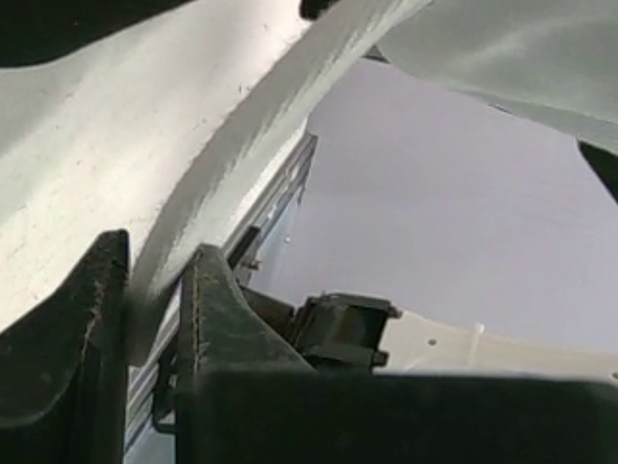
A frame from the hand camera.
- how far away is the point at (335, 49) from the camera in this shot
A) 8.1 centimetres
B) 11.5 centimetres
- B
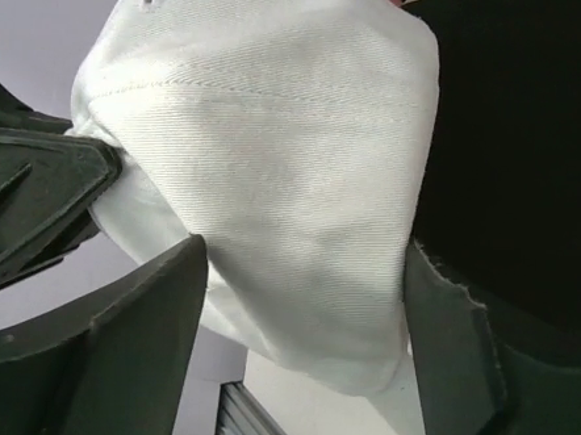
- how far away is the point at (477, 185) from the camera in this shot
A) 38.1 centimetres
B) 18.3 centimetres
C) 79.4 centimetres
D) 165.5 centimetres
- B
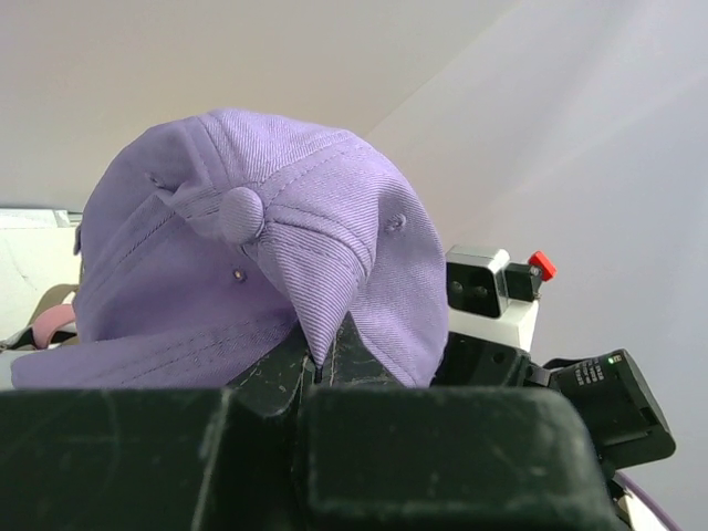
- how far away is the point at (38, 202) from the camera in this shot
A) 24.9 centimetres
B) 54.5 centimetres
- B
